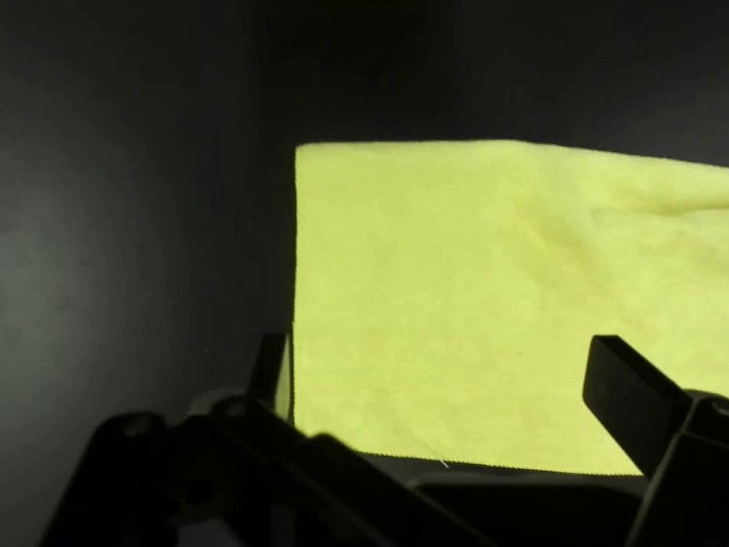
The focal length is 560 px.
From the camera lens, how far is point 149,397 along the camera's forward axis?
0.365m

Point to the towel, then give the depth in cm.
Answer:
(452, 289), 33.5 cm

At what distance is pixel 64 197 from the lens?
35.0cm

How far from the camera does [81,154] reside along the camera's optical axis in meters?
0.349

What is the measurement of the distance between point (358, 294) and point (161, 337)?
136 millimetres

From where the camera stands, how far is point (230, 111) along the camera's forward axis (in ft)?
1.142

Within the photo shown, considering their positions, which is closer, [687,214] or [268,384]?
[268,384]

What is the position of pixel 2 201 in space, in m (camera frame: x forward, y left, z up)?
(0.349, 0.234, 0.046)

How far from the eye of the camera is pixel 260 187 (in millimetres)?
351

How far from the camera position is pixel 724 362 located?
0.330 m

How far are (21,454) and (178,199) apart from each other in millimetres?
206

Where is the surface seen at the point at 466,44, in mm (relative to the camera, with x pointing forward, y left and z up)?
(345, -62, 140)

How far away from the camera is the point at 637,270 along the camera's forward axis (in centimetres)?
32.6

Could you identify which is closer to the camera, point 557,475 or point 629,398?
point 629,398

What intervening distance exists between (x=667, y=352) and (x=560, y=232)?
0.094 meters

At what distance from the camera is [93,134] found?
34.8 centimetres

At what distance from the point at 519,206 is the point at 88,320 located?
28.1 cm
